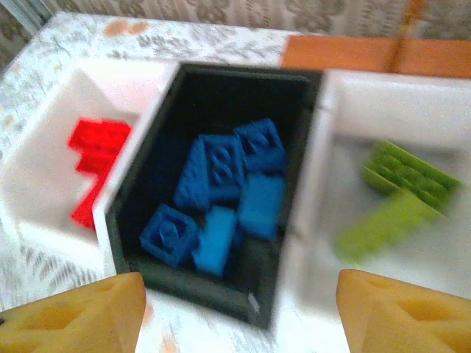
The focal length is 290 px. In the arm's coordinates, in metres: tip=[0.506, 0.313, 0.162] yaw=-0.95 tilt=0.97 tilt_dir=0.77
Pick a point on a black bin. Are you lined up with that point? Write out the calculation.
Black bin: at (221, 88)
Where the gripper would land if lowered vertically: (271, 309)
Error right in the image ≈ -0.029 m
Error up in the image ≈ 0.168 m
Image right, in the arm's axes = (cos(yaw), sin(yaw)) = (cos(-0.95), sin(-0.95)) = (0.582, -0.813)
Image up, in the arm's axes = (-sin(yaw), cos(yaw)) = (0.813, 0.582)
Move = error right × image right + error up × image up = -0.029 × (0.582, -0.813) + 0.168 × (0.813, 0.582) = (0.120, 0.121) m
Goal = tip + move = (0.506, 0.313) + (0.120, 0.121) = (0.626, 0.434) m
Distance to move = √(0.120² + 0.121²) = 0.170 m
Lined up (within 0.02 m)? 0.170 ≥ 0.02, so no
